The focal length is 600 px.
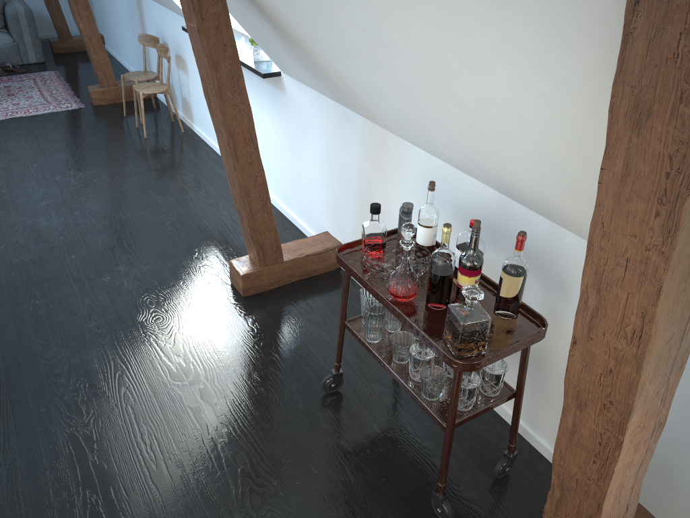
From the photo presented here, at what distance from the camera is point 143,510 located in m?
2.13

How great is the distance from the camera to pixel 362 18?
1726 mm

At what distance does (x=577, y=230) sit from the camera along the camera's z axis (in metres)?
1.90

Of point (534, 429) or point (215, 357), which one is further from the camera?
point (215, 357)

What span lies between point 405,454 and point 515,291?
2.86 ft

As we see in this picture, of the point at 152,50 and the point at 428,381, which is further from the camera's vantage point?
the point at 152,50

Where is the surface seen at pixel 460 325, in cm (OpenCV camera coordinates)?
(33, 19, 172)

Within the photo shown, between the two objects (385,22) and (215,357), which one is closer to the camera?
(385,22)

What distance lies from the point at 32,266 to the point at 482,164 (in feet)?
8.74

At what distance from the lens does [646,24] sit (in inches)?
30.6

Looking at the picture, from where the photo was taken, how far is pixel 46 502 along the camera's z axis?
2.15 m

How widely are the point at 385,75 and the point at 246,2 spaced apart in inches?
38.6

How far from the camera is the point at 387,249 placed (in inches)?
86.5

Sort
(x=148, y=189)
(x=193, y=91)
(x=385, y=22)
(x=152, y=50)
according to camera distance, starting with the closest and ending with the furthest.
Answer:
1. (x=385, y=22)
2. (x=148, y=189)
3. (x=193, y=91)
4. (x=152, y=50)

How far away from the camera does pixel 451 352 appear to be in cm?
181

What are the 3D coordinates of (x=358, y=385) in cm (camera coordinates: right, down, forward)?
(6, 57, 268)

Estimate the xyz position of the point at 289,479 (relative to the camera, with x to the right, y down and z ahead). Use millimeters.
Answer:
(-210, 830, 2255)

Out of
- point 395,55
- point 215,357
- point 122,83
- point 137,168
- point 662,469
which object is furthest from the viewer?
point 122,83

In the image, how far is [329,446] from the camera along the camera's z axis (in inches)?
94.0

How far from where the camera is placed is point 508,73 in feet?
4.36

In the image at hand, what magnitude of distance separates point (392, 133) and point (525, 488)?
1.56 meters

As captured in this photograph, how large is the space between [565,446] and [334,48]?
1582 millimetres

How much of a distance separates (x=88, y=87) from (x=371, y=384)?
460 cm
